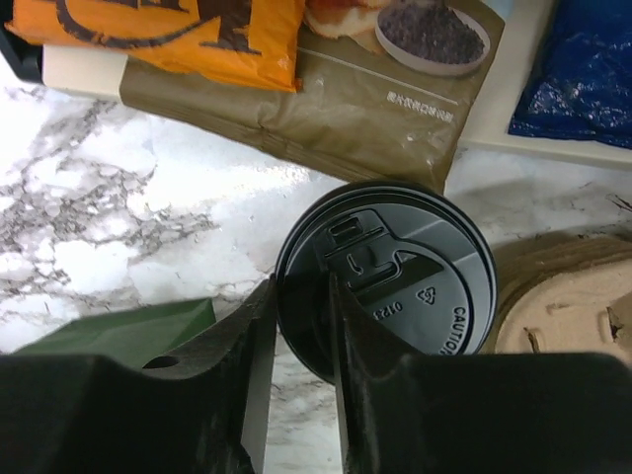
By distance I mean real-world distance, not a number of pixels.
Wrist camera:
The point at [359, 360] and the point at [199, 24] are 16.6 centimetres apart.
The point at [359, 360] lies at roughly 7.6 centimetres from the camera.
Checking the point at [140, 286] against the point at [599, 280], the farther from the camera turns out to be the point at [140, 286].
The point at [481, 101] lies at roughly 21.4 centimetres from the camera.
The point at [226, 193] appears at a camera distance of 26.4 centimetres.
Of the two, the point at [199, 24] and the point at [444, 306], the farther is the point at [199, 24].
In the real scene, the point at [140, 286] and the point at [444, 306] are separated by 22.3 centimetres, point to point.
